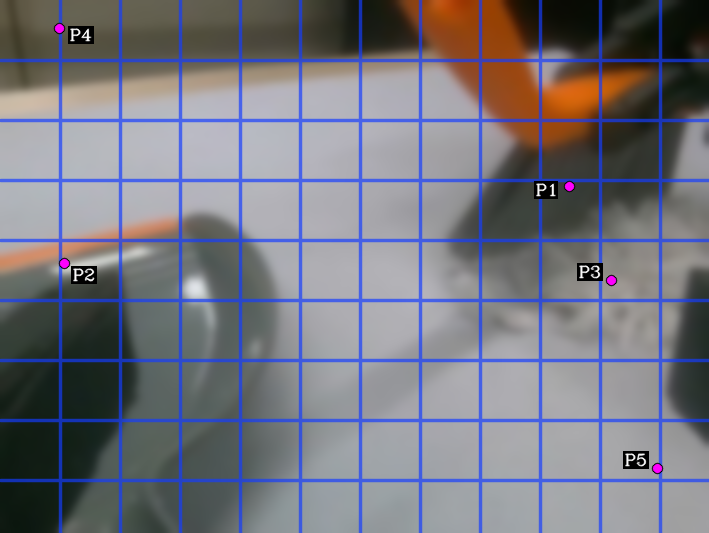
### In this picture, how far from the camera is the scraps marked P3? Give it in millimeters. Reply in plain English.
Somewhere near 282 mm.

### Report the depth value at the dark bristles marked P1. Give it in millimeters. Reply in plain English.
About 271 mm from the camera.

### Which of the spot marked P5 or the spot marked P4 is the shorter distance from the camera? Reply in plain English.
The spot marked P5 sits closer.

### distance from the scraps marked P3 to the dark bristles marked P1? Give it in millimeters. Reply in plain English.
Around 50 mm.

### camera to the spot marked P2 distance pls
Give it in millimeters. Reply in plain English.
I'd estimate 238 mm.

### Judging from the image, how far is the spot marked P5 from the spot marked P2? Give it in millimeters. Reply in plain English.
My estimate is 229 mm.

